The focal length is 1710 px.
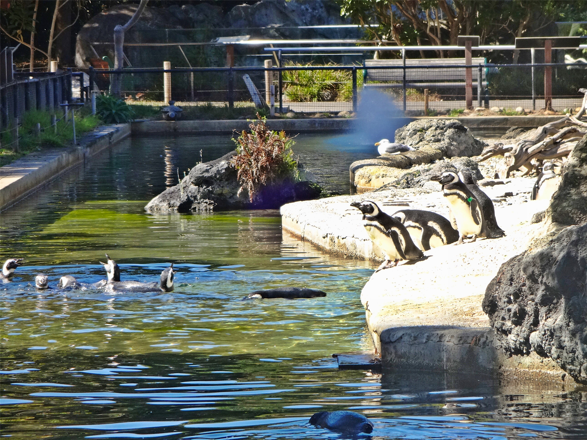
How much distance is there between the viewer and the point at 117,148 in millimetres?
45250

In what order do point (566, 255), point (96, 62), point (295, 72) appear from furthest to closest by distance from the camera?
point (96, 62)
point (295, 72)
point (566, 255)

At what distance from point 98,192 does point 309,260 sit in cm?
1218

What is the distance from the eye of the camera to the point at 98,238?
2303cm

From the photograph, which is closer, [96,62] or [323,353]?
[323,353]

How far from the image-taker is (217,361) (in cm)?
1221

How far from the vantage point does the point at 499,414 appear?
918 centimetres

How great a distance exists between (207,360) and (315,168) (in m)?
24.9

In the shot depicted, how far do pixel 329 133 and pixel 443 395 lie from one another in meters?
41.6

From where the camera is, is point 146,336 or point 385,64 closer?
point 146,336

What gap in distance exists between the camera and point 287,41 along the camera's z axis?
63469mm

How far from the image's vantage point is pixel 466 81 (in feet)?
175

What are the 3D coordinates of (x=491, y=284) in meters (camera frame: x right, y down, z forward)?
(1.31, 0.43, 11.31)

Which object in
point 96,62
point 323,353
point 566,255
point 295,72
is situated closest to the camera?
point 566,255

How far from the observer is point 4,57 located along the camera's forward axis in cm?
3559

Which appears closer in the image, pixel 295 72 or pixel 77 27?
pixel 295 72

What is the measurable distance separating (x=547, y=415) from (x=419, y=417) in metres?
0.68

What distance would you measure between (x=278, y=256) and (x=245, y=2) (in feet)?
197

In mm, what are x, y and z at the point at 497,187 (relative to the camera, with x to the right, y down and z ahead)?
(3021, -481, 25328)

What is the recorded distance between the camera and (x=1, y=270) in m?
17.9

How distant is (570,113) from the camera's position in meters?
47.4

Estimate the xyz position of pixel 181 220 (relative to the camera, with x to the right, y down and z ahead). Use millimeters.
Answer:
(-1712, 11, 26187)

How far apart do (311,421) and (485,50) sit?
52883 mm
